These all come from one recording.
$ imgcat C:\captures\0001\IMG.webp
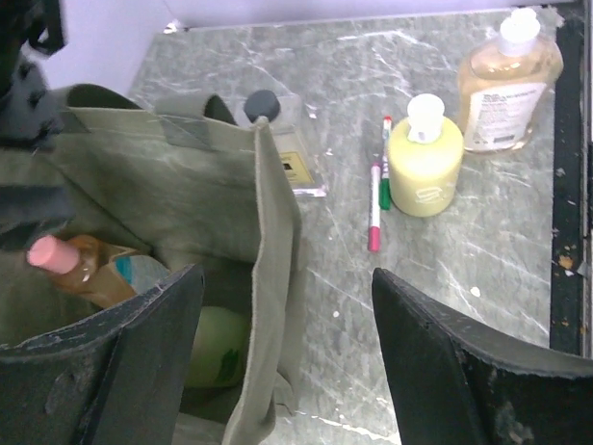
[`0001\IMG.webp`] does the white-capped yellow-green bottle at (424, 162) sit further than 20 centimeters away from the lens yes
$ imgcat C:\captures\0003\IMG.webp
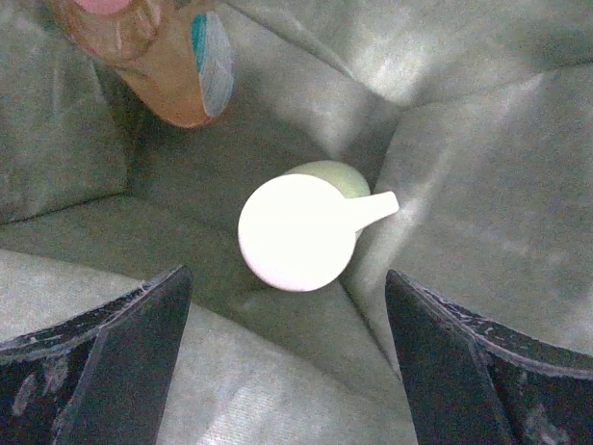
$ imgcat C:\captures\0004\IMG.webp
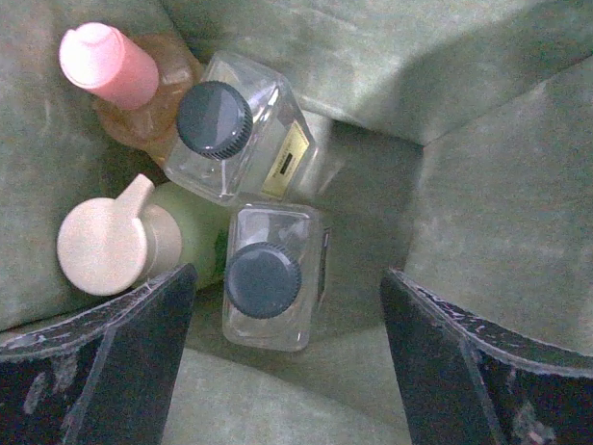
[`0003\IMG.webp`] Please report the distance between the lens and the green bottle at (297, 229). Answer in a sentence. I'd estimate 15.2 centimeters.
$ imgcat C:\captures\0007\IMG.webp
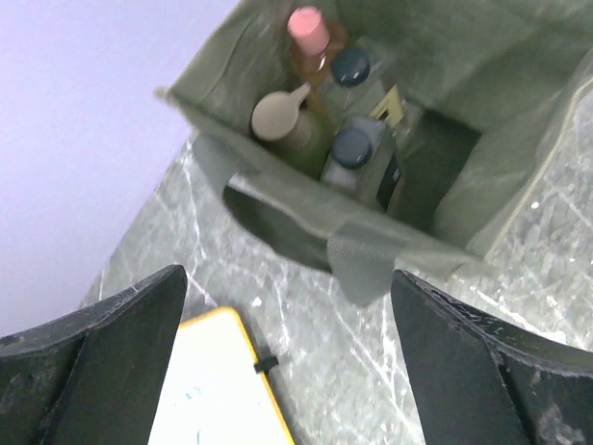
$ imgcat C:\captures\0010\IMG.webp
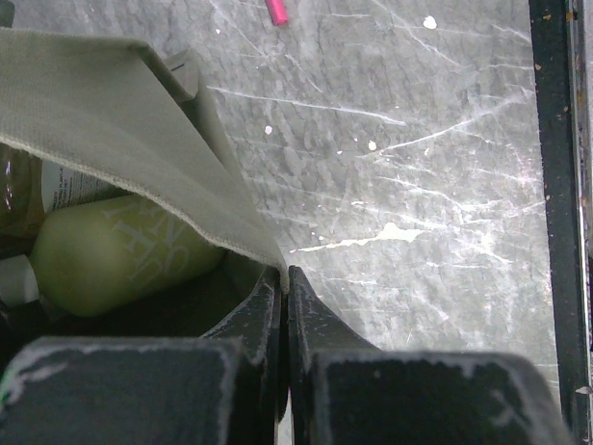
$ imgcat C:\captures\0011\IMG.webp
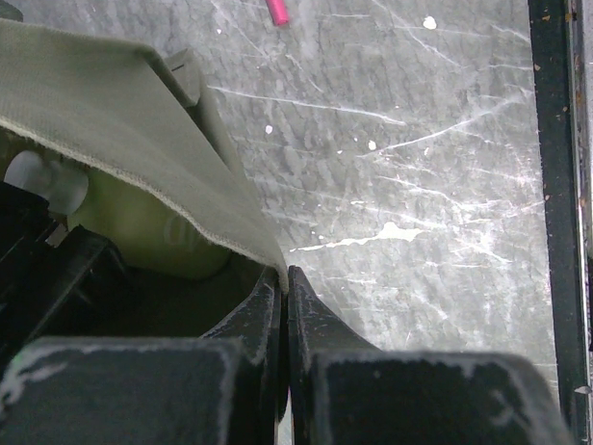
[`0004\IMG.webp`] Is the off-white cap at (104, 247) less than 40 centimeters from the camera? yes
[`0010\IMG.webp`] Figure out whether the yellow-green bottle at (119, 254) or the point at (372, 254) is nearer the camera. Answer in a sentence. The nearer one is the yellow-green bottle at (119, 254).
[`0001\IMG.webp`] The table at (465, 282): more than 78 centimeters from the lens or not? no
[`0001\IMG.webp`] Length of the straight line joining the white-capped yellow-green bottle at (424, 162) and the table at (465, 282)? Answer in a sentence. That's roughly 15.5 centimeters.
